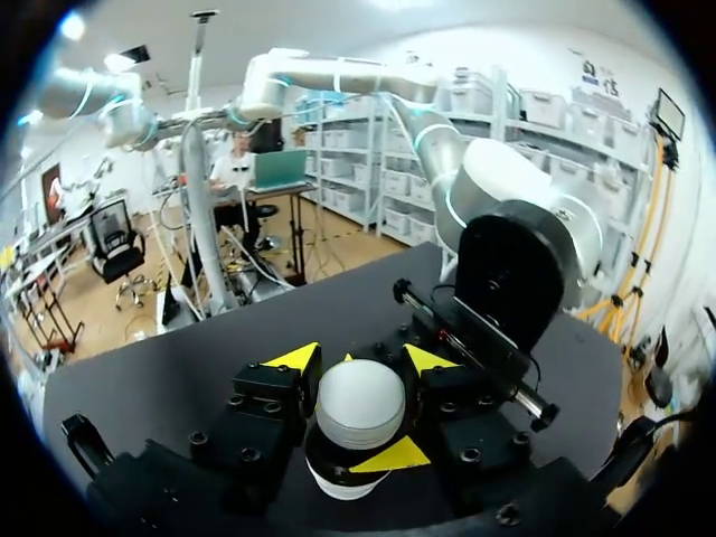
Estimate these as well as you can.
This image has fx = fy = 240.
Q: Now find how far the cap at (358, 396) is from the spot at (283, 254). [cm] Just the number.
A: 215.3
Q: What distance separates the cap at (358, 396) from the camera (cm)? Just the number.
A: 8.4
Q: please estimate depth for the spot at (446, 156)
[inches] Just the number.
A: 14.0
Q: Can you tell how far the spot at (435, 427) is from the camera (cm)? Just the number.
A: 5.8
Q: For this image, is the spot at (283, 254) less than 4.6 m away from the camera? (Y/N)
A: Y.
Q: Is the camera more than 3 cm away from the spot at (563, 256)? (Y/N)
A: Y.
